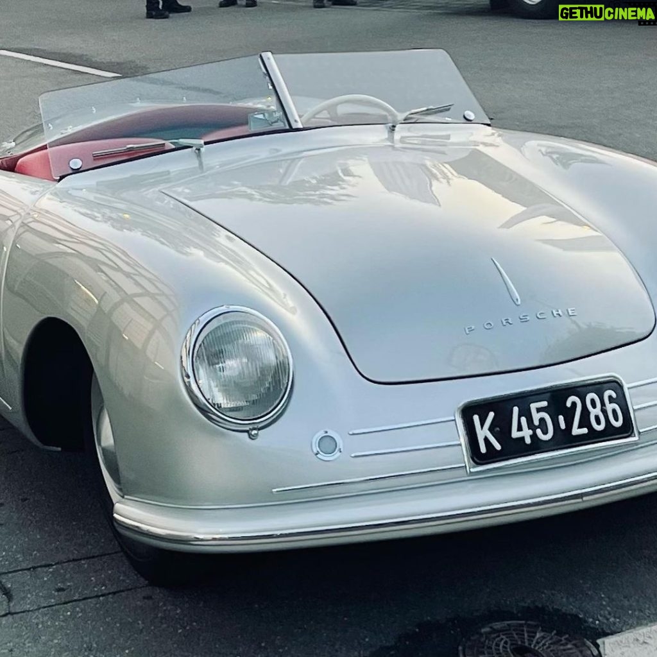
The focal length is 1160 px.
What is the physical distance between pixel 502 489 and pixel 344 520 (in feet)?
1.10

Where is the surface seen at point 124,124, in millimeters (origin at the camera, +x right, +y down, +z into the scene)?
(-656, -656, 3719)

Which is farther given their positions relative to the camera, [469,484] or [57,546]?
[57,546]

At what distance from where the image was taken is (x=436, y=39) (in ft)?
40.2

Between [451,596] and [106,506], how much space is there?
0.89 meters

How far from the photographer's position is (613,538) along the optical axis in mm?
2922

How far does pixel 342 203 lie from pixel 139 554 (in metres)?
1.02

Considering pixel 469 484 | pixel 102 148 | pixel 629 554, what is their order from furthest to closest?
1. pixel 102 148
2. pixel 629 554
3. pixel 469 484

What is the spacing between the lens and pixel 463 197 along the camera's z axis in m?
3.04

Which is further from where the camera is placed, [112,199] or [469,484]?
[112,199]

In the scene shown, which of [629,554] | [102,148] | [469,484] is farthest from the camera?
[102,148]

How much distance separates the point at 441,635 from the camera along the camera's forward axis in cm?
255

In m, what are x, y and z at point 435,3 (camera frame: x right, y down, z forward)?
(1.42, -4.30, 15.34)

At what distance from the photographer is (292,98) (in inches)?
149

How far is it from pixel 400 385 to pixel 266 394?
28 cm

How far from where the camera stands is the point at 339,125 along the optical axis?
3.75 m

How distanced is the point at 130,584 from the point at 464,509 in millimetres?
953

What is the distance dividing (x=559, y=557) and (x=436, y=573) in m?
0.31

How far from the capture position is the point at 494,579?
2758 millimetres

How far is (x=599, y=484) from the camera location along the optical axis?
241 centimetres

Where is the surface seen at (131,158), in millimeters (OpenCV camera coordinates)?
(-597, -513, 3506)

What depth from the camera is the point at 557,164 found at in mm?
3404

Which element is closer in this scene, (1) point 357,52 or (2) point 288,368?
(2) point 288,368
